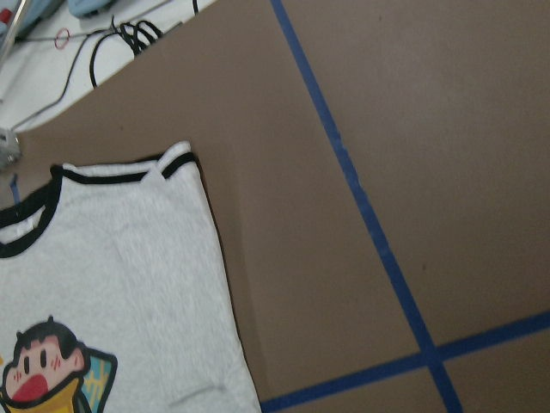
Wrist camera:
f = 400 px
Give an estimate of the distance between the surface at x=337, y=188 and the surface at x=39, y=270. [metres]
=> I'd say 0.360m.
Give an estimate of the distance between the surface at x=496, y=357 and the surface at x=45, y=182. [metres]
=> I'd say 0.501m.
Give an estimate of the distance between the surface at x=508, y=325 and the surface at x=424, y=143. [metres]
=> I'd say 0.137m.
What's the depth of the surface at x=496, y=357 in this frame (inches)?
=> Roughly 10.0in.
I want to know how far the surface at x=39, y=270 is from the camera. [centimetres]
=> It's roughly 45.7cm from the lens.
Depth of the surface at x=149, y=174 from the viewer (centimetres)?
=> Approximately 38.8cm.
